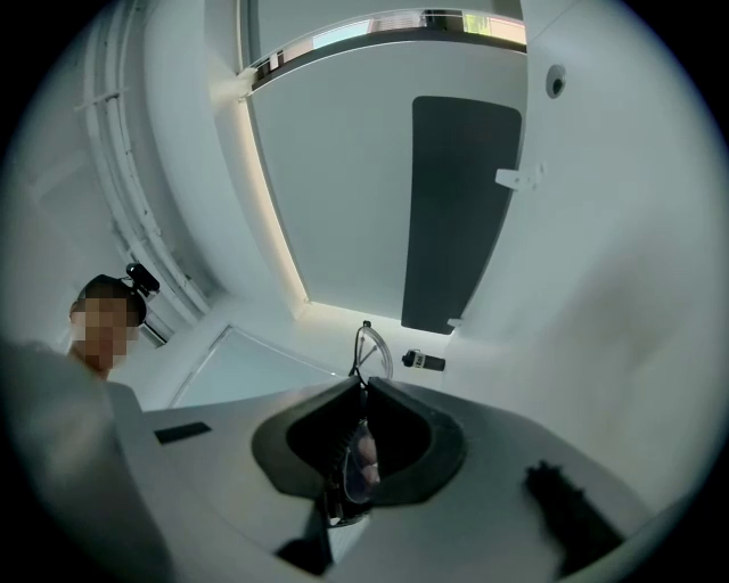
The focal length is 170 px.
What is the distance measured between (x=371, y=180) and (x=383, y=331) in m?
0.809

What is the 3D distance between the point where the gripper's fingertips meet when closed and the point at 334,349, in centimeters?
98.1

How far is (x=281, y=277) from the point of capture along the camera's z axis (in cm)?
101.5

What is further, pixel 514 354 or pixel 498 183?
pixel 498 183

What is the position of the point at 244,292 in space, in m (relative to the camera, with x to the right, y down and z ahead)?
(-1.043, 0.002, 1.272)

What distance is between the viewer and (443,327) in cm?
71.4

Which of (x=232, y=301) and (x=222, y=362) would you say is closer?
(x=222, y=362)

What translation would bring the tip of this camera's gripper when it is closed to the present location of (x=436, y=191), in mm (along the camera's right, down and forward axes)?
(179, -301, 266)

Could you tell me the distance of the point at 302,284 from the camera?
1144 millimetres

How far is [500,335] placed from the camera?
33.5 cm

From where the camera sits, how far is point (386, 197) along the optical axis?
1.939 feet

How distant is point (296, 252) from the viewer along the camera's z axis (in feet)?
3.121

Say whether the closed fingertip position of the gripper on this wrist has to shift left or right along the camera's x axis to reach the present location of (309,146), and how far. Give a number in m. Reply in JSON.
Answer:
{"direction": "left", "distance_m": 0.219}

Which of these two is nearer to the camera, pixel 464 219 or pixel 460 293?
pixel 464 219

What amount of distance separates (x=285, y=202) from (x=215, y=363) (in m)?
1.293

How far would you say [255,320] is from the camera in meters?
1.240

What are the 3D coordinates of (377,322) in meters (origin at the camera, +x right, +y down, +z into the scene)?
(0.065, 0.197, 1.074)

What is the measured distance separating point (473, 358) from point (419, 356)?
37.1 cm

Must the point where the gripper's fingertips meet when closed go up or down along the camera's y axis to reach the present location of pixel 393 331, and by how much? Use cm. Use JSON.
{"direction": "down", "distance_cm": 19.2}

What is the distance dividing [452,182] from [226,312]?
188.3 cm

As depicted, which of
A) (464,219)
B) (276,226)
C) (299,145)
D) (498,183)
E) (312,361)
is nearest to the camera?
(498,183)

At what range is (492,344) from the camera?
362 millimetres

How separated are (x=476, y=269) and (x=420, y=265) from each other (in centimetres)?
17.9

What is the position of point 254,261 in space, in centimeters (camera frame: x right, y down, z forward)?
(-67.1, -18.2, 90.5)

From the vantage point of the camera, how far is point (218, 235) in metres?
0.876

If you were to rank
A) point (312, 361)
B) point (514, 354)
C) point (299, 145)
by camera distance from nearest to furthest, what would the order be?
point (514, 354) < point (299, 145) < point (312, 361)

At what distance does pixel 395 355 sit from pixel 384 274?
461 mm
